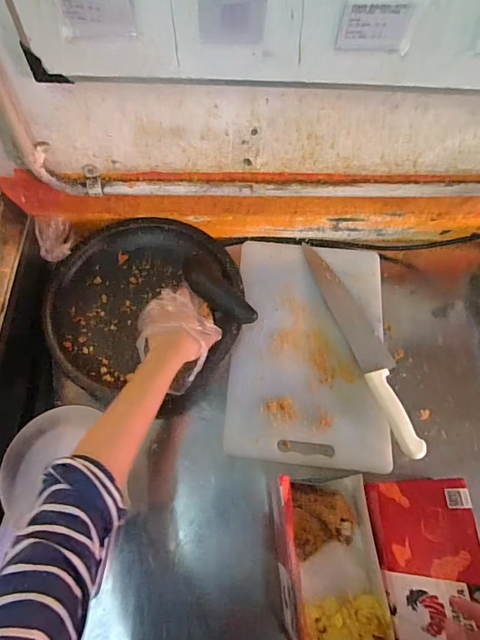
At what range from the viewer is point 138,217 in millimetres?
652

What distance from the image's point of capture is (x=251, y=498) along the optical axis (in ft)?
1.810

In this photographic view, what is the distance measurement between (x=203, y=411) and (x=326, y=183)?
37.3 cm

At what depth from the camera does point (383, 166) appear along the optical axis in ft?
1.860

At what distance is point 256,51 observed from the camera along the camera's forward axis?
1.309 feet

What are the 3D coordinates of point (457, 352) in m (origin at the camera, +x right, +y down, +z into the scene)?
(0.329, 0.051, 0.650)

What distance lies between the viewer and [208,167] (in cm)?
55.8

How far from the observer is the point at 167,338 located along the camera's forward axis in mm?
476

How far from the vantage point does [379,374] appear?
59.8cm

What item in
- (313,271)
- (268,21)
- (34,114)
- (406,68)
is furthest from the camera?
(313,271)

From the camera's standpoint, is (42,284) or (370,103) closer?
(370,103)

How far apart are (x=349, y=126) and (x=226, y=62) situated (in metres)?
0.177

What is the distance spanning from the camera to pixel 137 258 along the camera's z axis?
643 millimetres

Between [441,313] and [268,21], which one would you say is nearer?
[268,21]

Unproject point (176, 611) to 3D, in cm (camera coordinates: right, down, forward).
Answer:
(-8.2, 36.3, 49.3)

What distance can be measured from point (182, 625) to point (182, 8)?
0.670 meters

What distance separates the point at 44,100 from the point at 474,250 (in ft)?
2.276

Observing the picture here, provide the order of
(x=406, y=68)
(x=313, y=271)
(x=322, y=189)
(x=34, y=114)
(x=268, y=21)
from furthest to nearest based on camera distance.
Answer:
1. (x=313, y=271)
2. (x=322, y=189)
3. (x=34, y=114)
4. (x=406, y=68)
5. (x=268, y=21)

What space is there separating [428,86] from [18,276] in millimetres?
546

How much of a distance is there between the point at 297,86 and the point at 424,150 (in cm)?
20.5

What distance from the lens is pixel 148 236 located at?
0.650m

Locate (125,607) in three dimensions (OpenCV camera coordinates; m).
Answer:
(-0.146, 0.361, 0.490)
